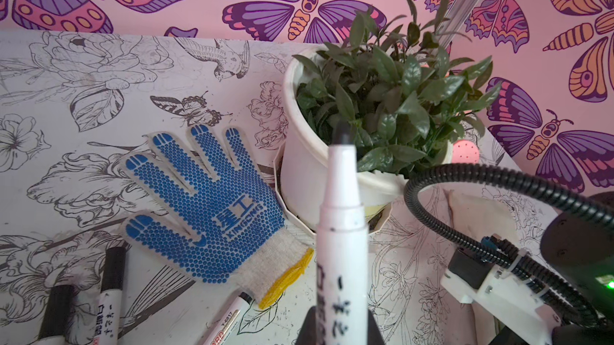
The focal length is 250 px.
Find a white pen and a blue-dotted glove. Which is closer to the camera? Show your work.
White pen: at (342, 229), depth ≈ 5.7 cm
Blue-dotted glove: at (214, 192), depth ≈ 27.6 cm
Depths: 5.7 < 27.6
Closer: white pen
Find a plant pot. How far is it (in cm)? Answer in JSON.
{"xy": [305, 160], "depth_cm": 21.2}
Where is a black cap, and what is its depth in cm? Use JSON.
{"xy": [54, 325], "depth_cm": 18.1}
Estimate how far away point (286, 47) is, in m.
0.470
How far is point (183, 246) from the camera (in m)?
0.237
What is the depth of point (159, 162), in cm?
27.3
